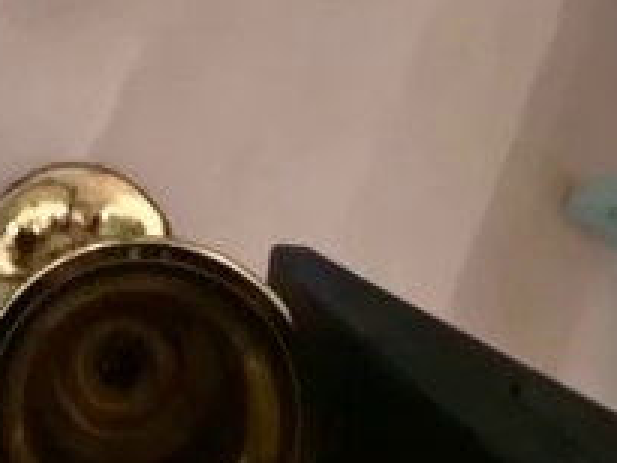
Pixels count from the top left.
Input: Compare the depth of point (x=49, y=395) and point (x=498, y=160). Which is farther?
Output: point (x=498, y=160)
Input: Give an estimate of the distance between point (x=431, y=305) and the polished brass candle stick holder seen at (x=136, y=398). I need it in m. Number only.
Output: 0.290
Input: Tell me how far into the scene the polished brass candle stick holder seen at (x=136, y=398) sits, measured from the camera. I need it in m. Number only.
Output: 0.097
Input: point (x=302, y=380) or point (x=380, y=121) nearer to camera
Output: point (x=302, y=380)
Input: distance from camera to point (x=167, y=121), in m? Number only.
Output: 0.346
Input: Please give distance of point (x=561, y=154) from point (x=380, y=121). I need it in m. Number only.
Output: 0.073
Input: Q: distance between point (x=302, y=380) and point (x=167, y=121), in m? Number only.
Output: 0.259
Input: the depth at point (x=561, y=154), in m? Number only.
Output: 0.403
